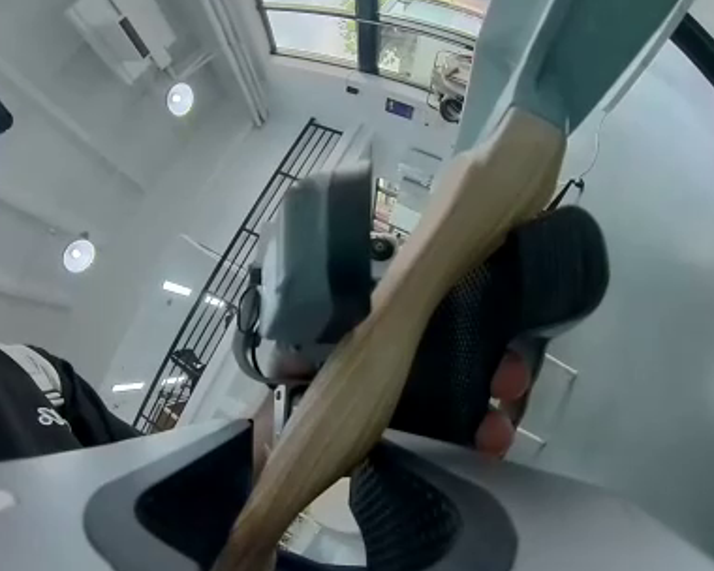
Along the viewing direction, how far away is the spot at pixel <151, 308>?
A: 11.65 meters B: 2.74 meters C: 5.65 meters
C: 5.65 meters
From where the camera is, is the spot at pixel <77, 246> the more distant one compared to the spot at pixel <232, 123>?
A: Yes B: No
B: No
Compare the depth of the spot at pixel <130, 194> and the spot at pixel <89, 246>; which is closer to the camera?
A: the spot at pixel <89, 246> B: the spot at pixel <130, 194>
A: the spot at pixel <89, 246>
the spot at pixel <170, 267> further than 7 meters from cam
A: No B: Yes
A: No
Along the viewing direction, how far away is the spot at pixel <173, 198>?
A: 2.22 meters B: 4.88 meters
B: 4.88 meters
Calculate the distance from the spot at pixel <232, 123> to the spot at pixel <151, 308>.
A: 0.54 meters B: 1.12 meters C: 2.30 meters D: 4.72 meters
D: 4.72 meters
